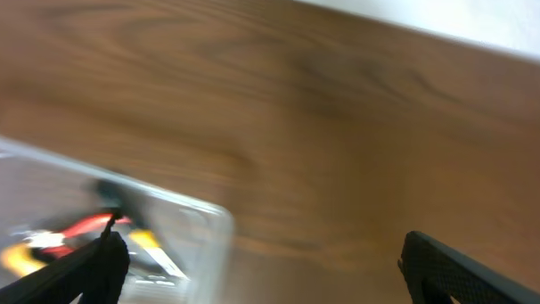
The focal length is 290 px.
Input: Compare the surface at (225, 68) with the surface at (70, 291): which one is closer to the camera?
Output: surface at (70, 291)
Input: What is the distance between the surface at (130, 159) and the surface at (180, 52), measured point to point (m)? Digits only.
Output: 0.151
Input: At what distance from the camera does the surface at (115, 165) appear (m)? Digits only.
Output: 0.341
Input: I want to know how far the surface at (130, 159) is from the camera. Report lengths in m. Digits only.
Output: 0.344
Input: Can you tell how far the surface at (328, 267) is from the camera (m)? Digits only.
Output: 0.363
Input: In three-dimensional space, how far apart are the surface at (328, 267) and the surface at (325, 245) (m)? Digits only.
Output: 0.026
